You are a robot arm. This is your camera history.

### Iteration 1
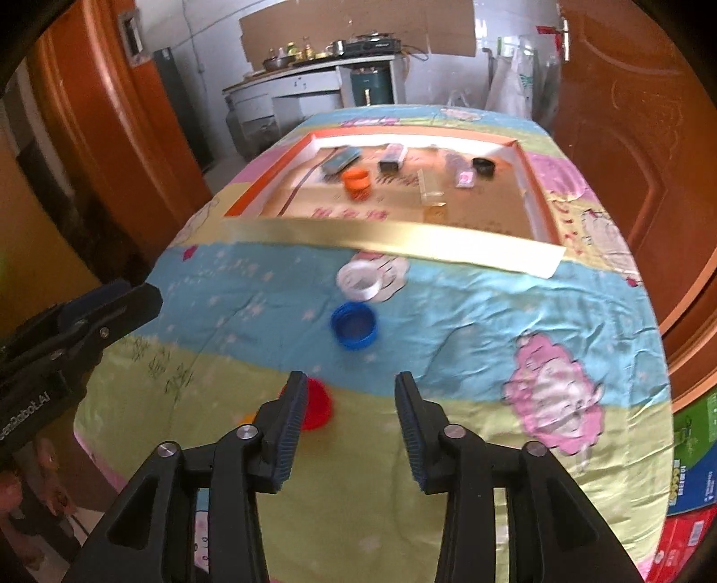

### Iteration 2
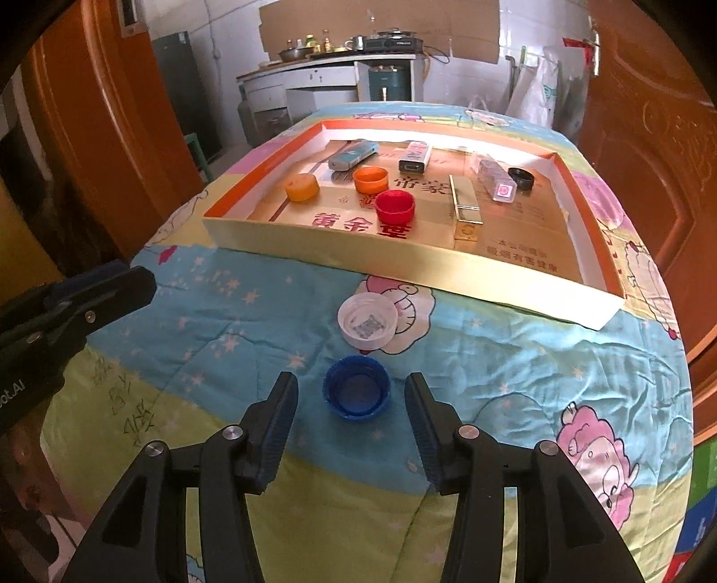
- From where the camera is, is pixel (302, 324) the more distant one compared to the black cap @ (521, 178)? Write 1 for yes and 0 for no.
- 0
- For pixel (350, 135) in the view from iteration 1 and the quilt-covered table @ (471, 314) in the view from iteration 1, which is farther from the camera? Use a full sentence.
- Comparing pixel (350, 135) in the view from iteration 1 with the quilt-covered table @ (471, 314) in the view from iteration 1, the object at greater depth is pixel (350, 135) in the view from iteration 1.
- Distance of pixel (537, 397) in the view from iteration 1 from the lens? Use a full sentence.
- The depth of pixel (537, 397) in the view from iteration 1 is 13.2 cm.
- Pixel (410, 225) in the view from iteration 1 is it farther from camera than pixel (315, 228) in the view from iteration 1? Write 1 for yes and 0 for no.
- 0
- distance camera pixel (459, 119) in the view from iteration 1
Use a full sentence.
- The distance between the lens and pixel (459, 119) in the view from iteration 1 is 41.6 cm.
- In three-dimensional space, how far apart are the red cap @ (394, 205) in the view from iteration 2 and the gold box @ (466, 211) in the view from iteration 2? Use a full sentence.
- The estimated distance from the gold box @ (466, 211) in the view from iteration 2 to the red cap @ (394, 205) in the view from iteration 2 is 5.6 cm.
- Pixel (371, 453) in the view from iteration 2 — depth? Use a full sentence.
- The estimated depth of pixel (371, 453) in the view from iteration 2 from the camera is 11.1 cm.
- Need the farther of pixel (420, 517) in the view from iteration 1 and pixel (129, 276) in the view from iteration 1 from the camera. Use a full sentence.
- In terms of distance to the camera, between pixel (420, 517) in the view from iteration 1 and pixel (129, 276) in the view from iteration 1 the larger belongs to pixel (129, 276) in the view from iteration 1.
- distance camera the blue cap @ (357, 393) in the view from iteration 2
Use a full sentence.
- The distance from the camera to the blue cap @ (357, 393) in the view from iteration 2 is 12.7 cm.
